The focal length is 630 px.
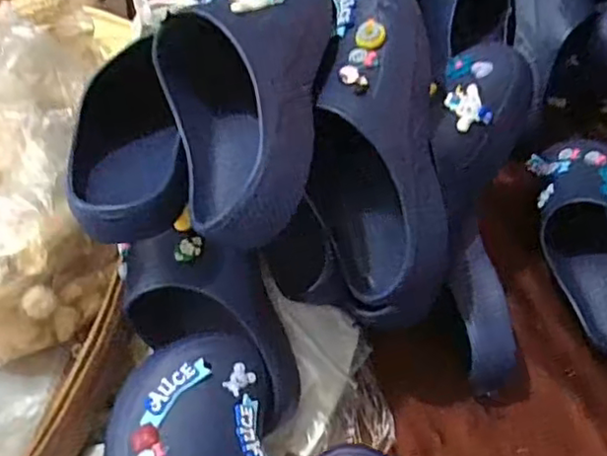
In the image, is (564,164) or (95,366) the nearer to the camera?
(95,366)

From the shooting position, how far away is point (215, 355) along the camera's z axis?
1.679 ft

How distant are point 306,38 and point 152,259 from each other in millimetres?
220

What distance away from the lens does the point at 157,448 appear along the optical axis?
1.492ft

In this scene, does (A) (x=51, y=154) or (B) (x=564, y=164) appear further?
(B) (x=564, y=164)

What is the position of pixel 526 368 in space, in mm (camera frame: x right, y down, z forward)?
(219, 138, 594)

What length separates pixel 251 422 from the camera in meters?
0.484

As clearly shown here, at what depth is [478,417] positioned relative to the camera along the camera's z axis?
22.19 inches

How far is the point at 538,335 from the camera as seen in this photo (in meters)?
0.625

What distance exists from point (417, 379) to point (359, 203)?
18.1 cm

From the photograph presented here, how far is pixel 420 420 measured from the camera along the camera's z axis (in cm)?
56.3

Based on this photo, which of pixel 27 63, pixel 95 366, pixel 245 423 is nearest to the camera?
pixel 245 423

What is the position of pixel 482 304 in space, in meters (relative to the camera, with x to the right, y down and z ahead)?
(0.160, 0.068, 0.550)

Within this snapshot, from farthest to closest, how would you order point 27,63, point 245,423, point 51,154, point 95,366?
point 27,63, point 51,154, point 95,366, point 245,423

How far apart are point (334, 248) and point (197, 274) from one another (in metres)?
0.118

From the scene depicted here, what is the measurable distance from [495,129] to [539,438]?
0.284m

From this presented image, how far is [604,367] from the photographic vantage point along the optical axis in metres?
0.585

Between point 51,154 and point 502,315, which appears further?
point 51,154

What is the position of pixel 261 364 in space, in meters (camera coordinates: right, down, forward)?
(-0.035, 0.115, 0.529)

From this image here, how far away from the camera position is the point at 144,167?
21.93 inches

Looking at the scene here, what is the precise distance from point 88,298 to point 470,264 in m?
0.361

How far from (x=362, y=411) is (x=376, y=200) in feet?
0.671

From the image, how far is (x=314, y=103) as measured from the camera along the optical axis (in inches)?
19.10
